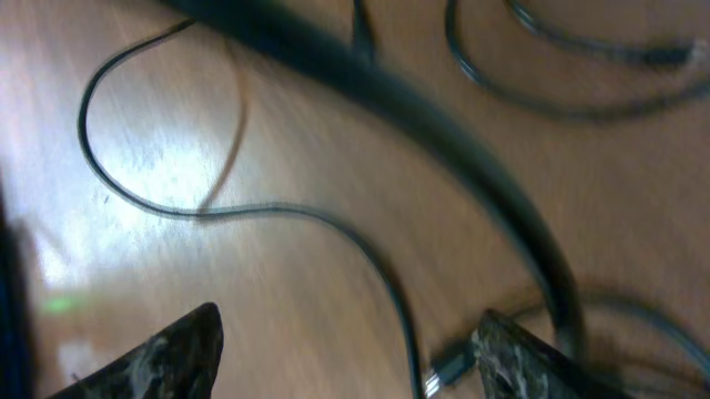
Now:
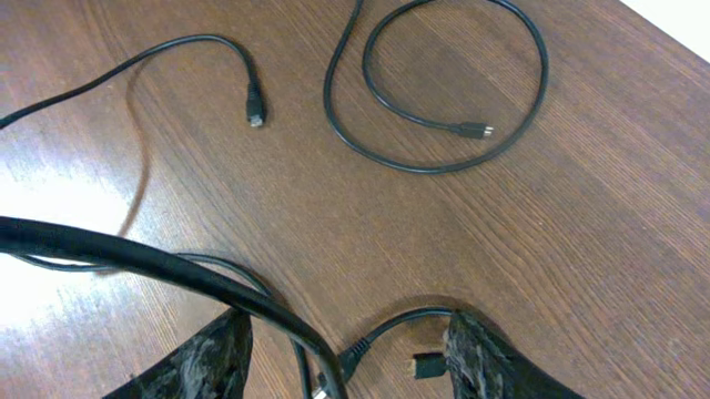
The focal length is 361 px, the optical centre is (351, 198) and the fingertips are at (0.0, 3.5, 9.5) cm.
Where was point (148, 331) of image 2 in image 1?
[245, 284]
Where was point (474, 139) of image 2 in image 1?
[669, 64]
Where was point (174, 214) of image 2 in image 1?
[272, 162]
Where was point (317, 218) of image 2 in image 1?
[435, 176]
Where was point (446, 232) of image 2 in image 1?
[612, 198]
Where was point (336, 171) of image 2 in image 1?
[460, 117]
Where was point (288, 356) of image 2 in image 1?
[395, 332]
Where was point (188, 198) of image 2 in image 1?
[285, 146]
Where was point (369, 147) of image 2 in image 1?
[504, 85]
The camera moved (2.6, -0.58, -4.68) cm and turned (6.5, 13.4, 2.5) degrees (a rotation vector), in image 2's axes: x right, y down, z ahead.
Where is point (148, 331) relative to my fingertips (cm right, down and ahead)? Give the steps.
In image 1: (245, 284)
Lens distortion: small
Without the rotation = (245, 284) rotated by (-6.5, -13.4, -2.5) degrees = (144, 348)
Parallax in y = 348 - 331 = 17 px
Pixels from centre = 348 - 198 = 150 px
Depth = (focal length * move down - pixels from centre * move ahead) / parallax = (361 * (-0.58) - 150 * (-4.68)) / 17 = (-209.38 - (-702)) / 17 = 492.62 / 17 = 29.0 cm
Right of the camera: about -16.5 cm
Down from the camera: about 10.9 cm
Offset = (right, down, depth) - fingertips = (-16.5, 10.9, 29.0) - (0.0, 3.5, 9.5) = (-16.5, 7.4, 19.5) cm
Between the fingers? no
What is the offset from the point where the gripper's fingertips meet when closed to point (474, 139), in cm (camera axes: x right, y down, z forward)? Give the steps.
In image 1: (669, 64)
Lens distortion: small
Without the rotation = (669, 64) rotated by (-6.5, -13.4, -2.5) degrees = (532, 115)
Parallax in x = 532 - 474 = 58 px
Pixels from centre = 532 - 351 = 181 px
Depth = (focal length * move right - pixels from centre * move ahead) / parallax = (361 * 2.6 - 181 * (-4.68)) / 58 = (938.6 - (-847.08)) / 58 = 1785.68 / 58 = 30.8 cm
Right of the camera = (x - centre x) * depth / focal length = (474 - 351) * 30.8 / 361 = 10.5 cm
Down from the camera = (y - centre y) * depth / focal length = (139 - 198) * 30.8 / 361 = -5.0 cm
Offset = (right, down, depth) - fingertips = (10.5, -5.0, 30.8) - (0.0, 3.5, 9.5) = (10.5, -8.5, 21.3) cm
Between the fingers? no
